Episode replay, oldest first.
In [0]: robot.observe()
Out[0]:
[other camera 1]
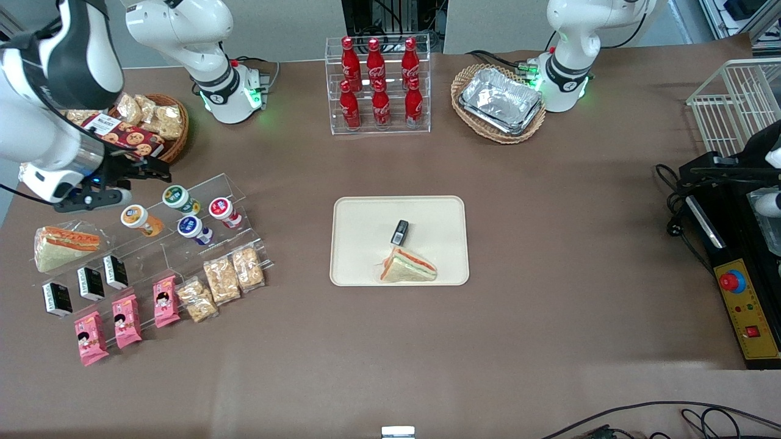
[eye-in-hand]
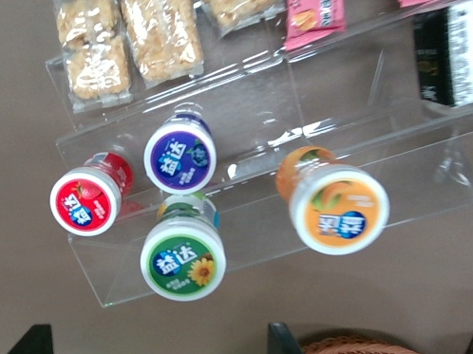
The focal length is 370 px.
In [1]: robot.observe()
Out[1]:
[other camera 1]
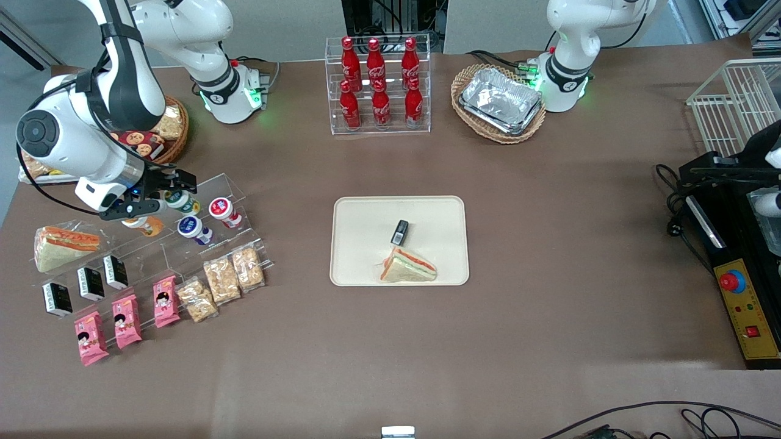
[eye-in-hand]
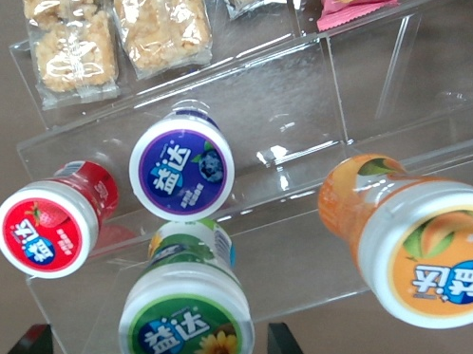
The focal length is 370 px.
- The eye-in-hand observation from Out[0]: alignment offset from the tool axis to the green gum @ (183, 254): 1 cm right, then 1 cm up.
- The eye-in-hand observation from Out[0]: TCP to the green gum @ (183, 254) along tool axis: 8 cm.
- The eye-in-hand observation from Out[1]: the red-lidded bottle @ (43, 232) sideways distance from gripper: 7 cm left.
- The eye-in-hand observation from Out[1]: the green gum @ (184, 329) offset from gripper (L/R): 1 cm right.
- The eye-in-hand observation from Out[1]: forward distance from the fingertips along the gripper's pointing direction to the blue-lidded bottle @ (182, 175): 4 cm.
